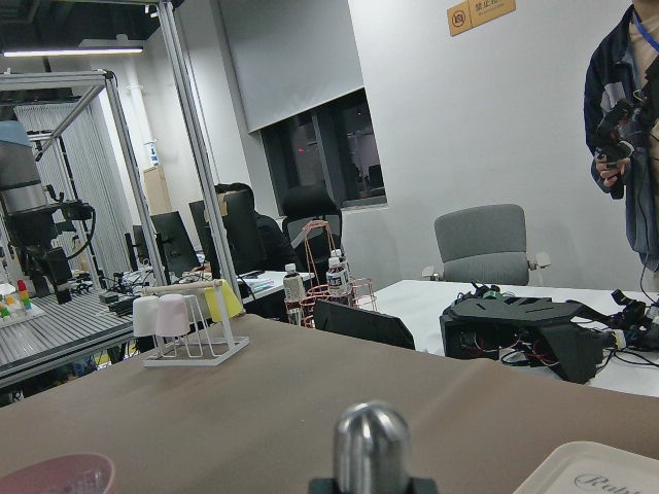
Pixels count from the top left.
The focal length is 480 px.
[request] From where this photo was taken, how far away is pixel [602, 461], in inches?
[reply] 19 inches
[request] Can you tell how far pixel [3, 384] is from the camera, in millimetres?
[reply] 1543 millimetres
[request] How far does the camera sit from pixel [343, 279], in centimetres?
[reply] 140 centimetres
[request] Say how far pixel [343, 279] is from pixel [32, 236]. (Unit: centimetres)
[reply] 80 centimetres
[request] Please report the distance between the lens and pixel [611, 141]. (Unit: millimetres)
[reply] 1161 millimetres
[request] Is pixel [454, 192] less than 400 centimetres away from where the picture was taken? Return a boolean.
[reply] true
